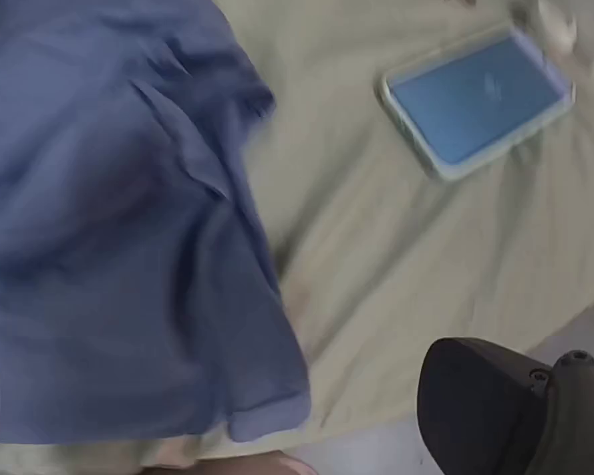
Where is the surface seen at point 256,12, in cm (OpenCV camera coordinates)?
(-2.3, -16.1, 23.9)

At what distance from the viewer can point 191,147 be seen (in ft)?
0.641

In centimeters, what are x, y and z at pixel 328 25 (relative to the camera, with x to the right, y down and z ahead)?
(2.8, -14.7, 24.2)

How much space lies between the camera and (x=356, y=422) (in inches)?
7.20

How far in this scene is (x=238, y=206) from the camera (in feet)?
0.640

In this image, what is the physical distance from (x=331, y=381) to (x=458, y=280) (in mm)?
86

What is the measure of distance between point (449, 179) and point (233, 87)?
0.461 ft

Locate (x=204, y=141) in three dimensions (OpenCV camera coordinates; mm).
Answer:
(-50, -53, 200)

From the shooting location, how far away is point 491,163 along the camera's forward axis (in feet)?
0.736

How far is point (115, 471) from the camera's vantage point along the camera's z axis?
0.166m

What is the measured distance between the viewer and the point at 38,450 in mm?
159

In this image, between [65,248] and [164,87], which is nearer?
[65,248]

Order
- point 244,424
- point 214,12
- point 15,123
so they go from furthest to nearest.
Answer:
1. point 214,12
2. point 15,123
3. point 244,424

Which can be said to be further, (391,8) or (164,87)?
(391,8)

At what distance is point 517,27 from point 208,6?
25.7 centimetres

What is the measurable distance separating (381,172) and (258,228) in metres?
0.079

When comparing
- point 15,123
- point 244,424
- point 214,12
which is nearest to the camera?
point 244,424

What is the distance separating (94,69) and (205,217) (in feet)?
0.414

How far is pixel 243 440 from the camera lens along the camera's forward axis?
16.8 cm

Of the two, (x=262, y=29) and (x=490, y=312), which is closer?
(x=490, y=312)

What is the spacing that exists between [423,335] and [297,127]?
13.7cm

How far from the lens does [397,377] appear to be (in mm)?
190

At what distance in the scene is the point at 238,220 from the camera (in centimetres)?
19.3
